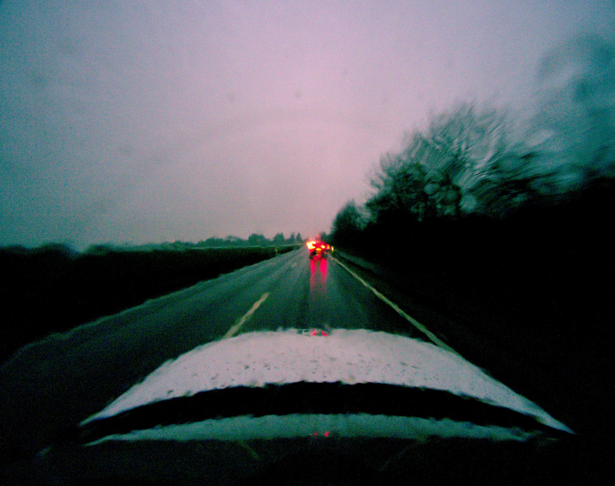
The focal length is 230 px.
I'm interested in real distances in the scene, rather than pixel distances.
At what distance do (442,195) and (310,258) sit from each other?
13.5m

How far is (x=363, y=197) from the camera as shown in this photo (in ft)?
94.2

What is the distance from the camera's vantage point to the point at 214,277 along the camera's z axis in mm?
11491

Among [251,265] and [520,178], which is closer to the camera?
[520,178]

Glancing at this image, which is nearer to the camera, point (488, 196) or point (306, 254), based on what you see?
point (488, 196)

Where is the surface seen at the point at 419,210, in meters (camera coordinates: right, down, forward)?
(7.84, -2.28, 16.82)

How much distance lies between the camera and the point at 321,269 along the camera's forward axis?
24757 mm

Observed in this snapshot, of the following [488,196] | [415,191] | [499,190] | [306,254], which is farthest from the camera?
[306,254]

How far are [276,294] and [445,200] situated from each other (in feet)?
48.1

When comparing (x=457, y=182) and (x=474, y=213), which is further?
(x=457, y=182)

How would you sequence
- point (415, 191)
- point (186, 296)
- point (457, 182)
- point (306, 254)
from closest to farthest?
1. point (186, 296)
2. point (415, 191)
3. point (457, 182)
4. point (306, 254)

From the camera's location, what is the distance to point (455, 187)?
18.0 meters

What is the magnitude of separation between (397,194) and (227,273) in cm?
1449

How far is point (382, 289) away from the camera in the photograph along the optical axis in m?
7.86

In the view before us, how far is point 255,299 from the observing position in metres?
6.25

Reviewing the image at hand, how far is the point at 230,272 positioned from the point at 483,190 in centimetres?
1447

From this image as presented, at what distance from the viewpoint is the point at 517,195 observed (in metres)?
12.7

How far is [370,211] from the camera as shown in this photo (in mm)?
19256

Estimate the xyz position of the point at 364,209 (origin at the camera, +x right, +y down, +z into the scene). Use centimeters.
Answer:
(449, -272, 1972)

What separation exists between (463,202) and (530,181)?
387 centimetres

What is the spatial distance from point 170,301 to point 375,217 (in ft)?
54.0

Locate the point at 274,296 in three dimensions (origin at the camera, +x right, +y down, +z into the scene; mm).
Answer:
(-1107, 1578, 6752)

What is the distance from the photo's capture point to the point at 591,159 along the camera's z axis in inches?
342
